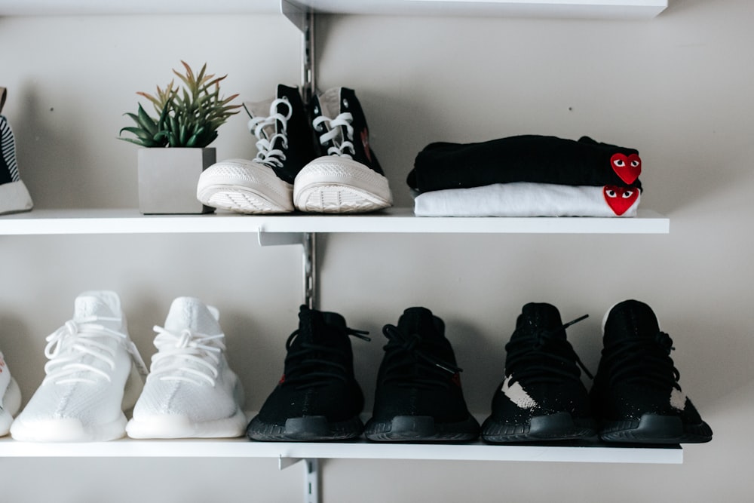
Q: distance between the black folded garment at [524, 164] and the white knit sneaker at [84, 377]? (in inches) Round it.
approx 21 inches
Can you see whether the surface at [508, 59] or the black sneaker outsole at [304, 429] is farther from the camera?
I'd go with the surface at [508, 59].
How far is the black knit sneaker at [641, 383] located from the surface at [280, 133]? (in inches) Round it.
Close to 19 inches.
How far do you reckon the black sneaker outsole at [304, 429] is from the surface at [480, 194]? (in inches) Round it.
Best guess: 12 inches.
I'm checking: the black knit sneaker at [641, 383] further than 74 inches from the camera?
No
